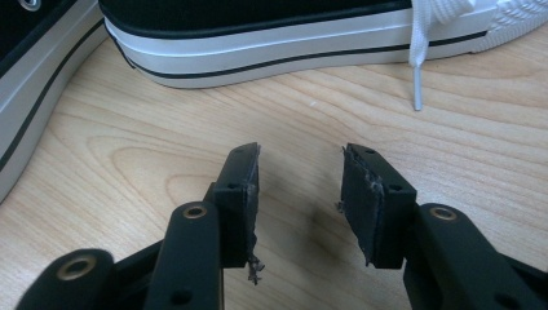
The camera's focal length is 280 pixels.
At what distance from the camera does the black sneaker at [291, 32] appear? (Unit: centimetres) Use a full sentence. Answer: From where the picture was taken, the black sneaker at [291, 32] is about 11.4 cm away.
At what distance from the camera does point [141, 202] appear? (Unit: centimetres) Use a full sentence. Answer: From where the picture was taken, point [141, 202] is about 11.2 cm away.
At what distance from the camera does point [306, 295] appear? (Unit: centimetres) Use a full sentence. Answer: From where the picture was taken, point [306, 295] is about 9.6 cm away.
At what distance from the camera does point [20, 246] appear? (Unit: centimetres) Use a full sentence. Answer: From where the picture was taken, point [20, 246] is about 10.7 cm away.
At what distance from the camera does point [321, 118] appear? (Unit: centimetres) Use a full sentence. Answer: From where the picture was taken, point [321, 118] is about 12.6 cm away.
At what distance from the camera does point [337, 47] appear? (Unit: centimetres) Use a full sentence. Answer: From where the picture was taken, point [337, 47] is about 12.4 cm away.
